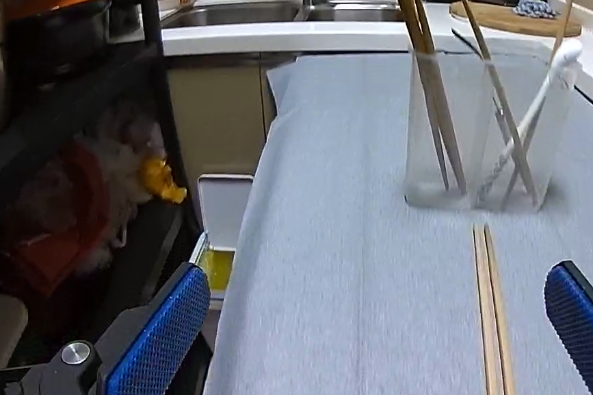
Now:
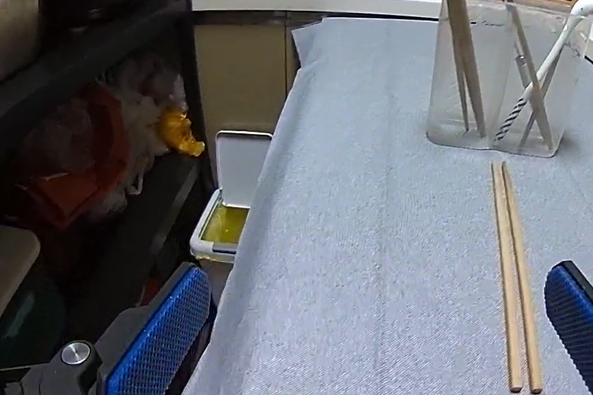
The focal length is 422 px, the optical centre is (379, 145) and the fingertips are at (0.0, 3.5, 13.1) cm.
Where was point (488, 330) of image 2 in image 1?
out of view
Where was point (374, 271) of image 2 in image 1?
[352, 367]
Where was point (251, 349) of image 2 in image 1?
out of view
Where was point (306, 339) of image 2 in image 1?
out of view
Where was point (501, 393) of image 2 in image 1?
out of view
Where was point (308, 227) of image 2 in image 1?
[284, 319]
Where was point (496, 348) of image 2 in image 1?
out of view
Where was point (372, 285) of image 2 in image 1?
[351, 383]
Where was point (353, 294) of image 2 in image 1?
[332, 393]
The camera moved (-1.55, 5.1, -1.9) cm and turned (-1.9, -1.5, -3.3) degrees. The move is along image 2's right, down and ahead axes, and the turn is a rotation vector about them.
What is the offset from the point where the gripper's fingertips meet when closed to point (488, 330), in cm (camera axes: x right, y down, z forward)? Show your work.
In image 1: out of view, so can't triangulate
Estimated depth ≈ 23.2 cm
Right of the camera ≈ 6.6 cm
Down from the camera ≈ 11.2 cm
Offset = (right, down, depth) − fingertips = (6.6, 11.2, 23.2) − (0.0, 3.5, 13.1) = (6.6, 7.7, 10.1) cm
Would closing now pinch that exact spot? no
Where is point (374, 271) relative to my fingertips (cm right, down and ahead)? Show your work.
In image 1: (352, 367)
Lens distortion: too large to triangulate
Estimated depth ≈ 27.0 cm
Right of the camera ≈ -0.4 cm
Down from the camera ≈ 8.3 cm
Offset = (right, down, depth) − fingertips = (-0.4, 8.3, 27.0) − (0.0, 3.5, 13.1) = (-0.4, 4.8, 13.9) cm
Would closing now pinch that exact spot? no
